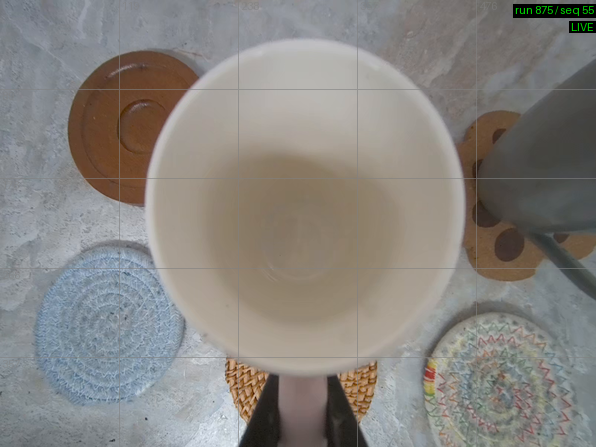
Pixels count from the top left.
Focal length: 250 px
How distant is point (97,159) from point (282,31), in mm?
~171 millimeters
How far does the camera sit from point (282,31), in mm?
About 213 millimeters from the camera.
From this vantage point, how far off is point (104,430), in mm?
174 millimeters.
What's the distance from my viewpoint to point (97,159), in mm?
It's roughly 190 millimeters from the lens.
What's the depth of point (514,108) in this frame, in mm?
About 204 millimeters from the camera.
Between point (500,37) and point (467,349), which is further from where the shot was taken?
Point (500,37), it's more distant.
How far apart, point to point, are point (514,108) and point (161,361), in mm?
It's about 321 millimeters.
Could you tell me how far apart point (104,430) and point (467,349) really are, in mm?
~269 millimeters
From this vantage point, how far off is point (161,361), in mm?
Somewhere near 174 millimeters.
